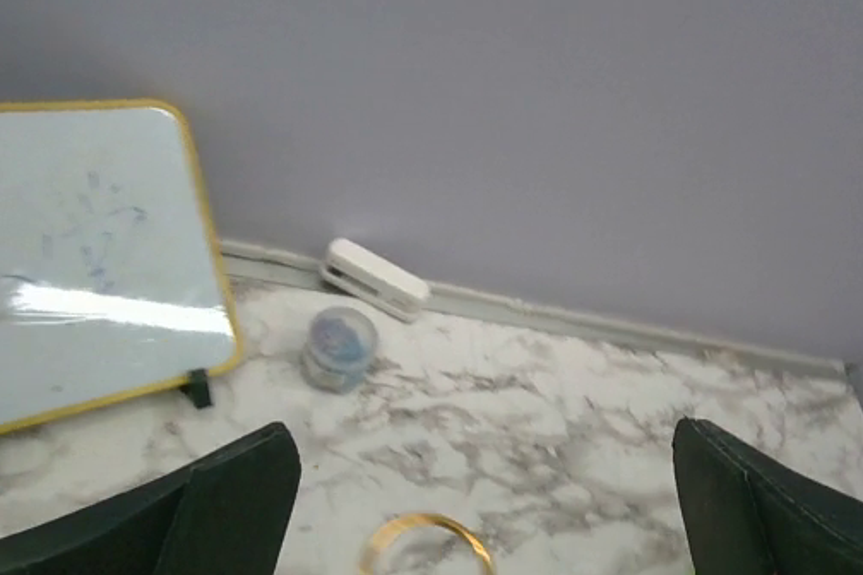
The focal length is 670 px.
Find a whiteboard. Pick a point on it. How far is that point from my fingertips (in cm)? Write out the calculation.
Where the fingertips would meet: pixel (483, 434), depth ≈ 14.9 cm
Whiteboard: pixel (96, 300), depth ≈ 47.6 cm
Forward = object depth - fingertip depth = 47.6 - 14.9 = 32.7 cm
Right of the fingertips ≈ -29.3 cm
Down from the fingertips ≈ -5.5 cm
Total distance = √(forward² + right² + down²) = √(32.7² + (-29.3)² + (-5.5)²) = 44.2 cm
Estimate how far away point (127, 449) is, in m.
0.49
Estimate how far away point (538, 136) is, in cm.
56.7
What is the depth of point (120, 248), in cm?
48.5
